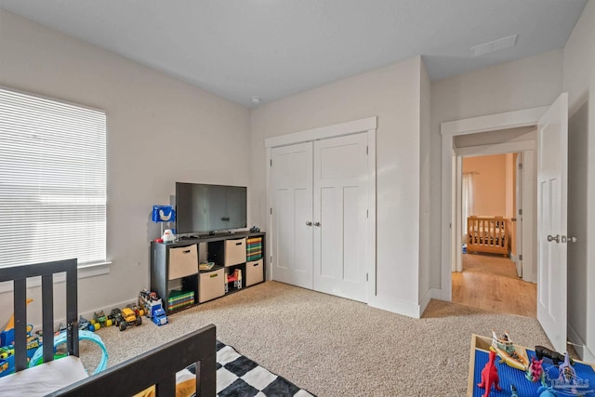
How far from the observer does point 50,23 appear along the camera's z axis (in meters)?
2.22

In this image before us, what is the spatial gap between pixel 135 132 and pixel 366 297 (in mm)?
3109

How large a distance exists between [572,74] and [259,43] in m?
2.77

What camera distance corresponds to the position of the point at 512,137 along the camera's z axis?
3.65 m

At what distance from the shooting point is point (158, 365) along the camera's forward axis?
0.62m

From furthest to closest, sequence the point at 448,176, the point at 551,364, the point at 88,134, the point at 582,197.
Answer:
1. the point at 448,176
2. the point at 88,134
3. the point at 582,197
4. the point at 551,364

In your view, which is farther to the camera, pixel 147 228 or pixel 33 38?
pixel 147 228

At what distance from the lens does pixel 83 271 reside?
8.02 ft

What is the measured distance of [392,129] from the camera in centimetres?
288

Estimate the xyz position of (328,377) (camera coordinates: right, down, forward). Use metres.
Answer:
(0.20, 1.17, 1.75)

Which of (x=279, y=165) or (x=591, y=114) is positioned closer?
(x=591, y=114)

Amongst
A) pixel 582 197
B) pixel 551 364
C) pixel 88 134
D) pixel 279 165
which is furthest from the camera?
pixel 279 165

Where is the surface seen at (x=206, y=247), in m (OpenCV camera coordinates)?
(-1.20, 0.65, 3.55)

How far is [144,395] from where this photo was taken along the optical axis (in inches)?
37.0

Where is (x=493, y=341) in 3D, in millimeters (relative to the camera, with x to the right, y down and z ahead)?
(1084, 793, 1480)

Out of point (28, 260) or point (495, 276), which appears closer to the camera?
point (28, 260)

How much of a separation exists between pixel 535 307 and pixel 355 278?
1947mm

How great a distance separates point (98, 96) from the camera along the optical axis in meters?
2.56

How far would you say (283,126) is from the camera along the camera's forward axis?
3.79m

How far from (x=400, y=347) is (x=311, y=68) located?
9.30ft

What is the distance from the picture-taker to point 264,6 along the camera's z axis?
2.03 m

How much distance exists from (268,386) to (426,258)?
2180 mm

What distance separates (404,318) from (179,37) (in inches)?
133
